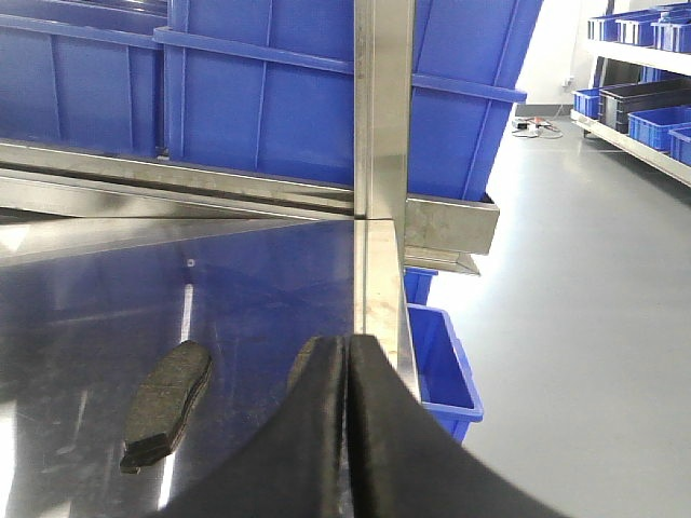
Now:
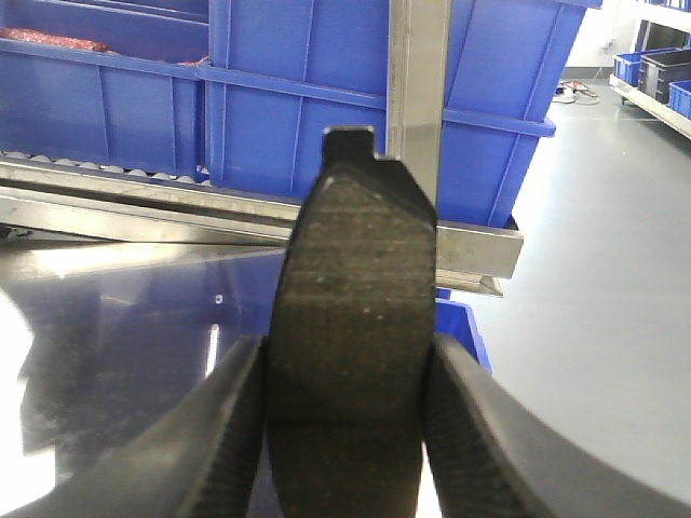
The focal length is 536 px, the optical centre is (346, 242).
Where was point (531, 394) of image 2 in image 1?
[512, 409]
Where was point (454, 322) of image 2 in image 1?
[430, 328]
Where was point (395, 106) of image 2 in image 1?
[363, 65]
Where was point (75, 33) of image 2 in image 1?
hidden
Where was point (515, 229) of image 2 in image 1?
[490, 202]
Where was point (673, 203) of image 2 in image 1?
[639, 225]
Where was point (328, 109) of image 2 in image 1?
[294, 75]
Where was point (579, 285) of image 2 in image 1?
[553, 302]
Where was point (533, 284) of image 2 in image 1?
[508, 302]
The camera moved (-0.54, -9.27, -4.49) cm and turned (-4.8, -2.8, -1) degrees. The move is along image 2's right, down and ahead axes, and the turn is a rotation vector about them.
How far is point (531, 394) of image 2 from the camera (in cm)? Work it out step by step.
Same point in image 1: (512, 409)
Lens distortion: small
Without the rotation = (512, 409) rotated by (4.8, 2.8, 1) degrees = (535, 366)
Parallax in y = 366 − 394 = -28 px
Pixels from centre = 366 − 242 = 124 px
Depth = (focal length × move down − pixels from centre × move ahead) ÷ parallax = (536 × (-9.27) − 124 × (-4.49)) ÷ (-28) = (-4968.72 − (-556.76)) ÷ (-28) = -4411.96 ÷ (-28) = 157.6 cm
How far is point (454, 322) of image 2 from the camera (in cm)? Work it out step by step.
Same point in image 1: (430, 328)
Lens distortion: small
Without the rotation = (430, 328) rotated by (4.8, 2.8, 1) degrees = (455, 285)
Parallax in y = 285 − 322 = -37 px
Pixels from centre = 285 − 242 = 43 px
Depth = (focal length × move down − pixels from centre × move ahead) ÷ parallax = (536 × (-9.27) − 43 × (-4.49)) ÷ (-37) = (-4968.72 − (-193.07)) ÷ (-37) = -4775.65 ÷ (-37) = 129.1 cm
